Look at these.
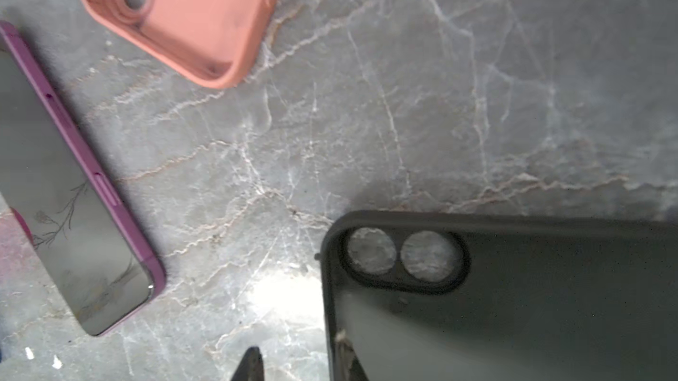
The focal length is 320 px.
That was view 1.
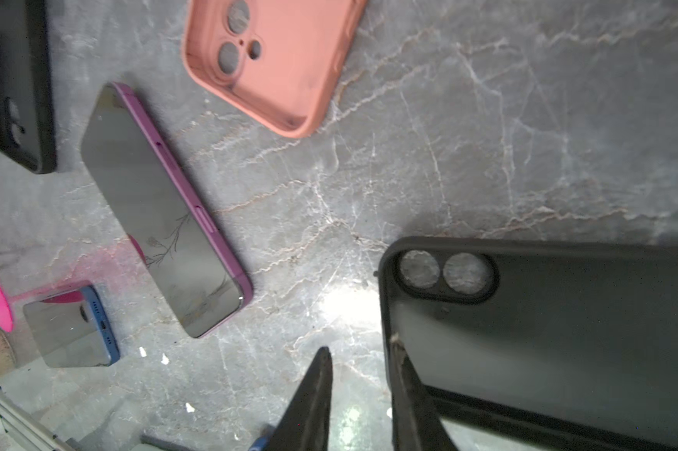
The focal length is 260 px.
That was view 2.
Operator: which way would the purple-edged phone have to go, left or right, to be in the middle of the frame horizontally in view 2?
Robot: right
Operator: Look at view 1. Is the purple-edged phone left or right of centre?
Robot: left
